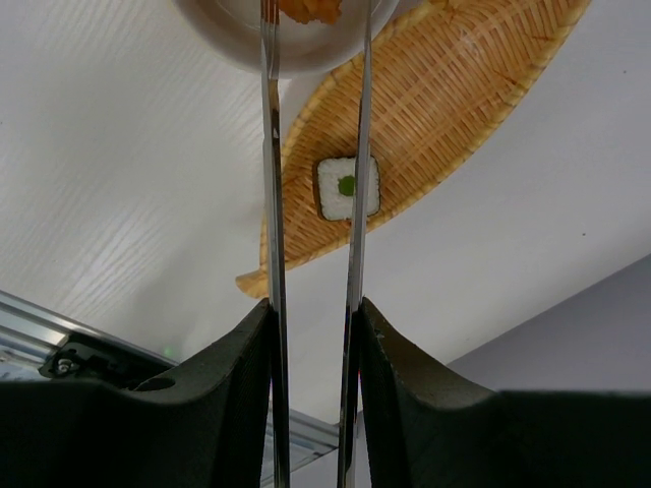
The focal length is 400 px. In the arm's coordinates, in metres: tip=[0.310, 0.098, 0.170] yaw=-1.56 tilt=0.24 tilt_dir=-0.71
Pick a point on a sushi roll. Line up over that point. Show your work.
Sushi roll: pixel (336, 173)
Where the gripper would land: (286, 153)
Gap right in the image ≈ 0.032 m
Gap up in the image ≈ -0.017 m
Image right, in the arm's axes = (cos(yaw), sin(yaw)) = (cos(-1.56), sin(-1.56)) = (0.011, -1.000)
Image up, in the arm's axes = (-sin(yaw), cos(yaw)) = (1.000, 0.011)
Move = gap right × image right + gap up × image up = 0.032 × (0.011, -1.000) + (-0.017) × (1.000, 0.011) = (-0.017, -0.032) m
New position = tip + move = (0.310, 0.098) + (-0.017, -0.032) = (0.293, 0.066) m
Distance to move = √((-0.017)² + (-0.032)²) = 0.036 m
Lined up before moving (within 0.02 m)? 0.036 ≥ 0.02, so no
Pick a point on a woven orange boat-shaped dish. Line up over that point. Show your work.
Woven orange boat-shaped dish: pixel (455, 63)
Where the gripper would land: (286, 153)
Gap right in the image ≈ 0.107 m
Gap up in the image ≈ 0.044 m
Image right, in the arm's axes = (cos(yaw), sin(yaw)) = (cos(-1.56), sin(-1.56)) = (0.011, -1.000)
Image up, in the arm's axes = (-sin(yaw), cos(yaw)) = (1.000, 0.011)
Move = gap right × image right + gap up × image up = 0.107 × (0.011, -1.000) + 0.044 × (1.000, 0.011) = (0.045, -0.107) m
New position = tip + move = (0.310, 0.098) + (0.045, -0.107) = (0.355, -0.009) m
Distance to move = √(0.045² + (-0.107)²) = 0.116 m
Lined up before moving (within 0.02 m)? 0.116 ≥ 0.02, so no
